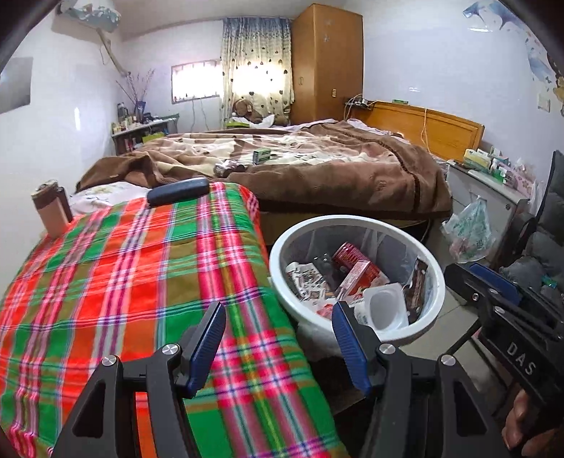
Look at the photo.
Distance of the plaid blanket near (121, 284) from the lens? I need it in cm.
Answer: 22.6
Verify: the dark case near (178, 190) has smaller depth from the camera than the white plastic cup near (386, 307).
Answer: no
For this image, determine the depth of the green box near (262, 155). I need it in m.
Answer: 0.904
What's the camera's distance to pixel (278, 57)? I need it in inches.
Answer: 83.3
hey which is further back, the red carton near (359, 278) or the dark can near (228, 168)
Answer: dark can
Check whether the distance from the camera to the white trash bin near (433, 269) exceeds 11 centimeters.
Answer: yes
